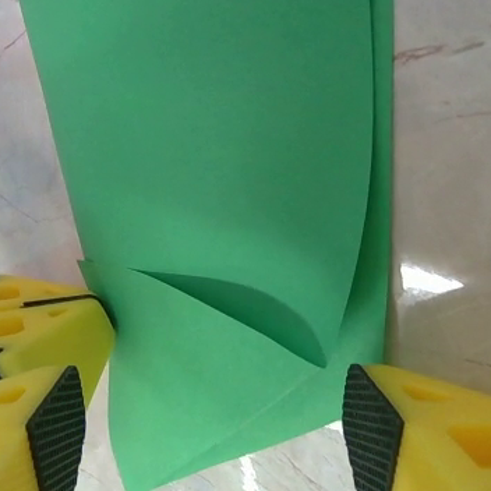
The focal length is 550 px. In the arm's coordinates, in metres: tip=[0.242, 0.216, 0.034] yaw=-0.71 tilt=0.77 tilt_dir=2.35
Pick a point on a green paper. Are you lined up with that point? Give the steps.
Green paper: pixel (200, 6)
Spot straight below the gripper: (297, 327)
Error right in the image ≈ -0.025 m
Error up in the image ≈ 0.060 m
Image right, in the arm's axes = (cos(yaw), sin(yaw)) = (cos(-0.71), sin(-0.71)) = (0.758, -0.652)
Image up, in the arm's axes = (-sin(yaw), cos(yaw)) = (0.652, 0.758)
Move = error right · image right + error up · image up = -0.025 · (0.758, -0.652) + 0.060 · (0.652, 0.758) = (0.020, 0.062) m
Goal = tip + move = (0.242, 0.216) + (0.020, 0.062) = (0.262, 0.278) m
Length of the move = √(0.020² + 0.062²) = 0.065 m
Lined up (within 0.02 m)? 0.065 ≥ 0.02, so no
